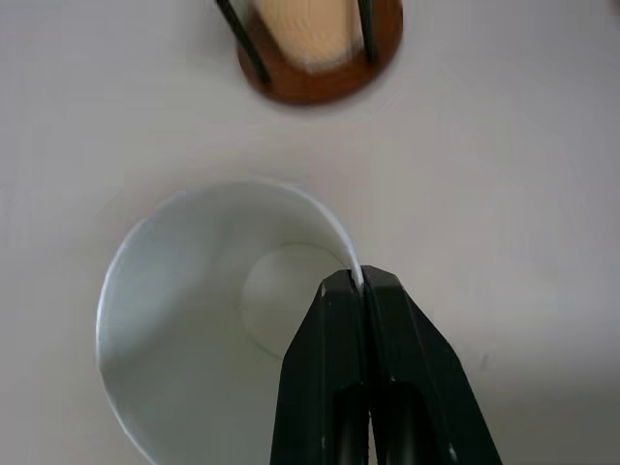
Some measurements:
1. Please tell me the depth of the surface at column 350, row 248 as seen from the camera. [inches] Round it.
Depth: 4in.
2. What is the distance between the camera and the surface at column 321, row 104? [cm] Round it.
That's 22cm.
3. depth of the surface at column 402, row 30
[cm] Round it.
It's roughly 22cm from the lens.
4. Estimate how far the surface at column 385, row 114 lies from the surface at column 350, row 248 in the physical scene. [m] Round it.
Around 0.14m.
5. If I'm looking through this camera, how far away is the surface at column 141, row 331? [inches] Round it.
4in or so.
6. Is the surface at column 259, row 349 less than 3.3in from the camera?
No
